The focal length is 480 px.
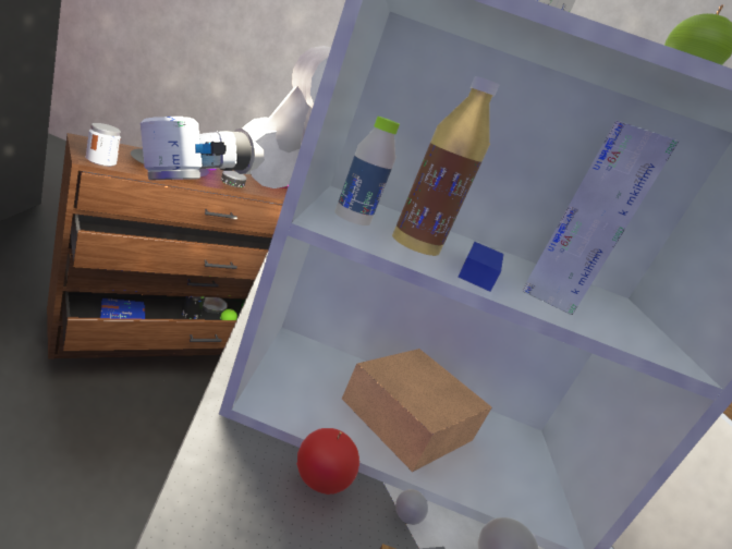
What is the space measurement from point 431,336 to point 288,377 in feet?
0.864

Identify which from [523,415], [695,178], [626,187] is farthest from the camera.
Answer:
[523,415]

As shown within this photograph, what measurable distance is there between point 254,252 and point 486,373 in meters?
0.974

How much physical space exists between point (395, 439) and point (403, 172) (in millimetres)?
400

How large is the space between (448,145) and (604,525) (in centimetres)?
52.2

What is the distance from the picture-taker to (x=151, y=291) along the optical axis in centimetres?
158.9

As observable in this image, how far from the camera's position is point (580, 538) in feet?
2.224

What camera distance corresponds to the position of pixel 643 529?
3.464ft

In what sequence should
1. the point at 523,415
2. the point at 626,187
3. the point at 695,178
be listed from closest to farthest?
the point at 626,187 < the point at 695,178 < the point at 523,415

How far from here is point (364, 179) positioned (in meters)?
0.609

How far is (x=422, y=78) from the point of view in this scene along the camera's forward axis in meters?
0.714

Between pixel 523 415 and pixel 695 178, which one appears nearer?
pixel 695 178

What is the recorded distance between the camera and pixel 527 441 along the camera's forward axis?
2.768 feet

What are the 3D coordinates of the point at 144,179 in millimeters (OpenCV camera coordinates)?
(-677, -290, 1408)

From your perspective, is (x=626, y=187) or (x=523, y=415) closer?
(x=626, y=187)

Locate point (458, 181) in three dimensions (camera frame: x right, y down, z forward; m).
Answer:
(0.107, -0.111, 0.583)

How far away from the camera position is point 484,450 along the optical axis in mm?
774

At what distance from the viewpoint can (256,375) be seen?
28.52 inches

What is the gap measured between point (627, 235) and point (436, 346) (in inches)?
13.44

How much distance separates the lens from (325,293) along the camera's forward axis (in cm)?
84.5

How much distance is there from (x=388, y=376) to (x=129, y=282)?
3.788 ft

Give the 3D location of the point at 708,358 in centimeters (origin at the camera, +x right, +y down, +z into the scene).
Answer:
(39.1, 9.7, 59.2)
